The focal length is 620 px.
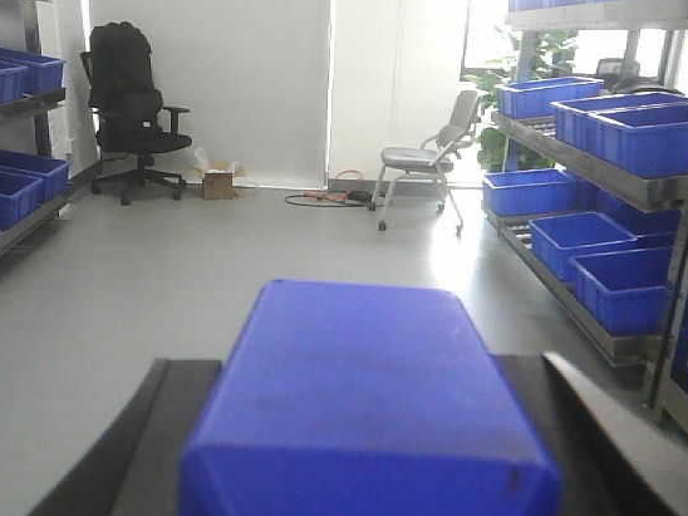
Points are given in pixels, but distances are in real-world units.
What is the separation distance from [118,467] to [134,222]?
12.246 ft

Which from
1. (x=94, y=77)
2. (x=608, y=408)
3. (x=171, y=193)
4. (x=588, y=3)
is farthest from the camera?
(x=171, y=193)

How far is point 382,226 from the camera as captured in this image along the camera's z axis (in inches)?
144.92

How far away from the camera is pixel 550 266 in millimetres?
2539

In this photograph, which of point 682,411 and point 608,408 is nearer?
point 608,408

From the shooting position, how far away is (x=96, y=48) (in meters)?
3.838

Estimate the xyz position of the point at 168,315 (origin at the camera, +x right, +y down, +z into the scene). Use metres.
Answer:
(-0.712, 0.234, 2.526)

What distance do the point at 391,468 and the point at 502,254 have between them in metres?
3.412

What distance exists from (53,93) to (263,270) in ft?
4.696

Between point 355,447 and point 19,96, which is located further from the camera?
point 19,96

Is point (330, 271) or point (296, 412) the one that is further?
point (330, 271)

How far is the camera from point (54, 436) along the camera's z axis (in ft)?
5.906

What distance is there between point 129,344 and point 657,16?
208.0 centimetres

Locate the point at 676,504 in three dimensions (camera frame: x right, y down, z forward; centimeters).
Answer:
(3.5, 2.6, 6.6)

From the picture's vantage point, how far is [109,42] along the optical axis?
151.66 inches

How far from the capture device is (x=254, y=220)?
12.337 ft

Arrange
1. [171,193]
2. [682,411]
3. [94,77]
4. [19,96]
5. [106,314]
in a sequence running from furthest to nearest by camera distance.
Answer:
[171,193] → [94,77] → [19,96] → [106,314] → [682,411]

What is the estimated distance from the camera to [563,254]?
2.399m

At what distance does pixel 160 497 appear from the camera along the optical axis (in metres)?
0.073

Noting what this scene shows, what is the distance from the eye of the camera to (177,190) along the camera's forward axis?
4144mm

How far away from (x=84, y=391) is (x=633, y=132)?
6.314ft

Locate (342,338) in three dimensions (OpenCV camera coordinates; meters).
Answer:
(0.000, 0.012, 0.092)

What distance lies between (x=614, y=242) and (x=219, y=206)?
2.494 m
